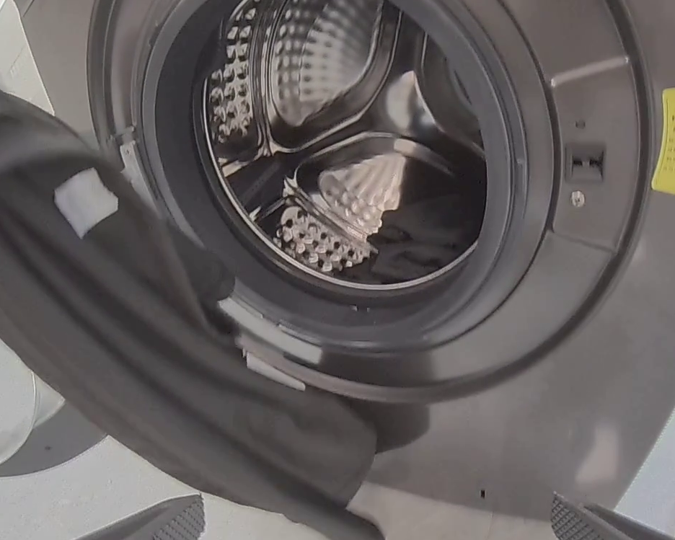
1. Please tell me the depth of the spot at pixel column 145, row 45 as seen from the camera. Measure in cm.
about 26.3 centimeters
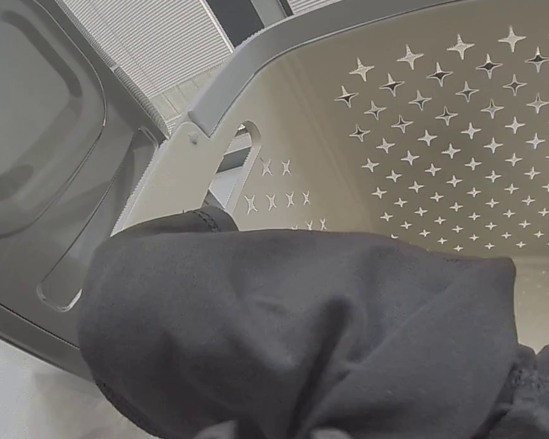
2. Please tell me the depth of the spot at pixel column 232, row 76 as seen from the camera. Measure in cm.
about 23.5 centimeters
